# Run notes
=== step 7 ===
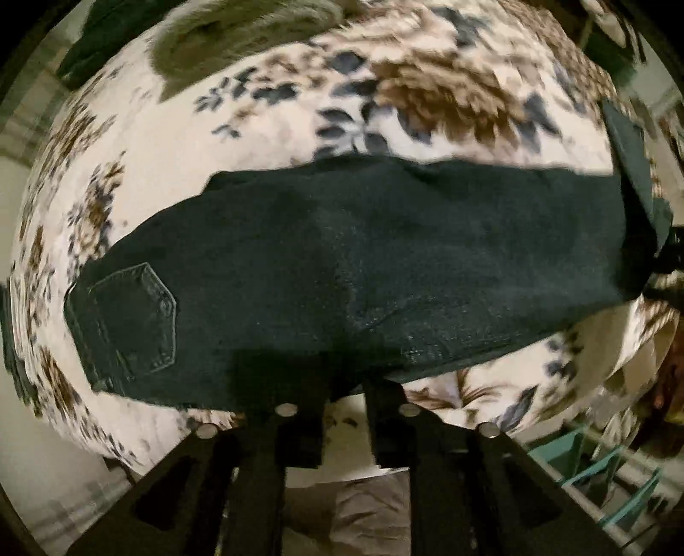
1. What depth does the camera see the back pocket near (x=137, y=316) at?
190 millimeters from the camera.
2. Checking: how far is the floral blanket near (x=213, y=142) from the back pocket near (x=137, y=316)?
Roughly 191 millimeters in a straight line.
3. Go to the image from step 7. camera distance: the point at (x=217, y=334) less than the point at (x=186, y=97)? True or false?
True
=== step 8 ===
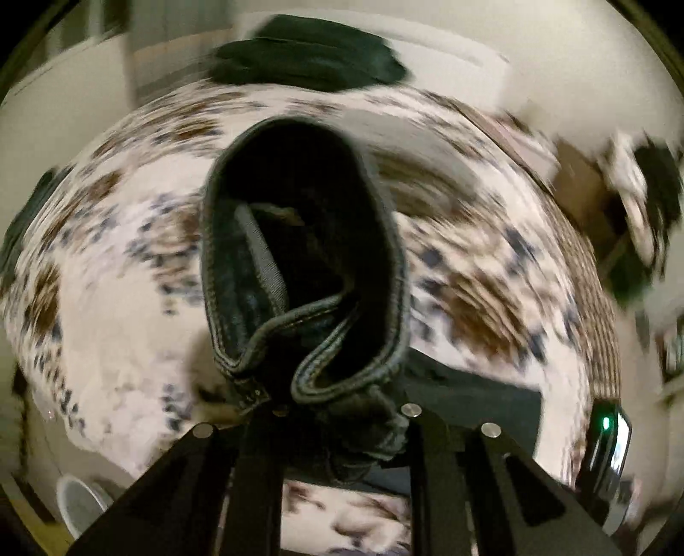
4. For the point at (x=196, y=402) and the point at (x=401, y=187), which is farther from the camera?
The point at (x=401, y=187), by depth.
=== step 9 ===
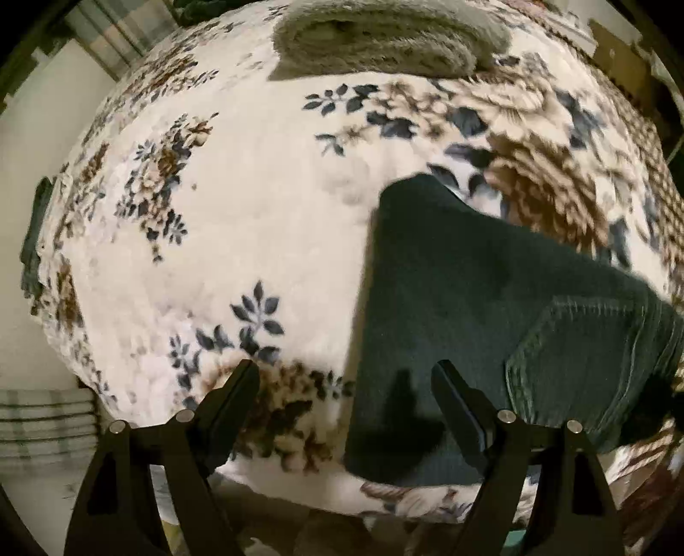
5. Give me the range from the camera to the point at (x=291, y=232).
The camera is 215 millimeters from the point at (x=291, y=232).
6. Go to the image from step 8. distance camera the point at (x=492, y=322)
Roughly 319 millimeters.
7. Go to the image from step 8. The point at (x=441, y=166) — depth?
It's 359 millimeters away.
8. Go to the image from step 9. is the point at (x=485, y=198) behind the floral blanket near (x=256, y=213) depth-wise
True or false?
False
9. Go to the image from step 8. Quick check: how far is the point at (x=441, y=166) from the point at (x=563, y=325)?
Roughly 348 millimeters.
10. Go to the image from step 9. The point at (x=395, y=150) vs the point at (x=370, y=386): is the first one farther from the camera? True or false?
True
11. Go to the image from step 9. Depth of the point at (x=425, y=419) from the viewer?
The camera is 150 millimeters from the point at (x=425, y=419).
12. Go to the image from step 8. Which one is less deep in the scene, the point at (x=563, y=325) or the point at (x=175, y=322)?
The nearer one is the point at (x=175, y=322).
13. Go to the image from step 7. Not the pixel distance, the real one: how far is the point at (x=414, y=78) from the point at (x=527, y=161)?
It comes to 140 millimeters.
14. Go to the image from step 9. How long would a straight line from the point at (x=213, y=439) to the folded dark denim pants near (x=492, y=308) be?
Close to 174 millimeters.
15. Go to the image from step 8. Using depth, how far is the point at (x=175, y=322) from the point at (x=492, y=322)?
I'd say 420 millimeters.
